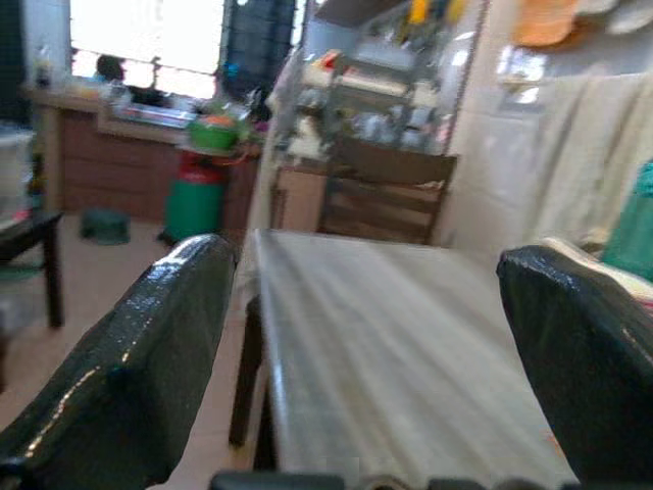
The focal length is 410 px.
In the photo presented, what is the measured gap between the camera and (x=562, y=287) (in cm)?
7.5

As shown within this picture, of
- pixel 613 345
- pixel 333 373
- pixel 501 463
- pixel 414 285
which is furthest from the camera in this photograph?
pixel 414 285

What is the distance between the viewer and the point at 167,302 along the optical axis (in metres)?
0.07

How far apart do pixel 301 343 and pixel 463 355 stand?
0.15 m

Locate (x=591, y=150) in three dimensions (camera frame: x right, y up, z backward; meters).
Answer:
(0.520, 0.173, -0.810)

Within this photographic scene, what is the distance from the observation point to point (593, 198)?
802 mm

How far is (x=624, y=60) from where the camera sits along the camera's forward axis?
0.90 metres

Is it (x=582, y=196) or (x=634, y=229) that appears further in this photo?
(x=582, y=196)

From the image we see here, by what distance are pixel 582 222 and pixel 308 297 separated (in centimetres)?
65.9

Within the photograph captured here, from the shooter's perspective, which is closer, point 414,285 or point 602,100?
point 414,285

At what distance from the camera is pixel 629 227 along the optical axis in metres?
0.56

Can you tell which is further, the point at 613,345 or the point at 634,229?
the point at 634,229

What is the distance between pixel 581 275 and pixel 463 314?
1.326ft

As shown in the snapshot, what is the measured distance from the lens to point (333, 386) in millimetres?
299

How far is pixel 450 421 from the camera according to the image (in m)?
0.29

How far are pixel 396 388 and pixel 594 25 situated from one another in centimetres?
108.6

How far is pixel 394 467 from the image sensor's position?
0.24 metres

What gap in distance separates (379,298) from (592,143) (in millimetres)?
636

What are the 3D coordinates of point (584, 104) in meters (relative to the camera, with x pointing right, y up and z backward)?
(0.533, 0.277, -0.853)

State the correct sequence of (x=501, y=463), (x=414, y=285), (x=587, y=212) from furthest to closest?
(x=587, y=212), (x=414, y=285), (x=501, y=463)

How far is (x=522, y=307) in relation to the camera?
0.292 feet

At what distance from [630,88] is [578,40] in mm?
349

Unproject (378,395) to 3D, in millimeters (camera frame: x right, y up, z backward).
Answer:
(38, -113, -300)
